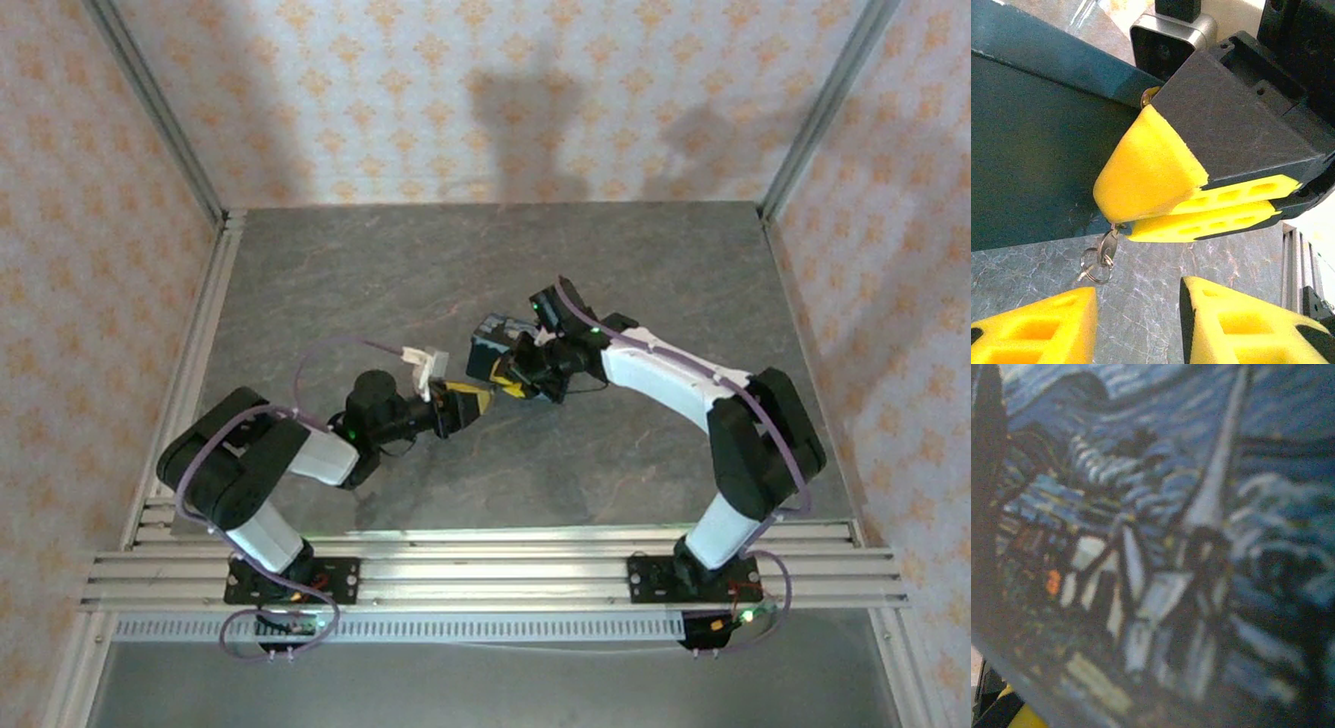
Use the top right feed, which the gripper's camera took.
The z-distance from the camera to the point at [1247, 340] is 6.0 centimetres.
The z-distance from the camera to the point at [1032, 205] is 10.0 centimetres.
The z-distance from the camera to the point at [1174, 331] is 23.5 centimetres.
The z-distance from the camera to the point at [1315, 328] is 6.4 centimetres.
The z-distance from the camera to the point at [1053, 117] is 9.5 centimetres.
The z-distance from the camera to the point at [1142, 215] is 9.9 centimetres.
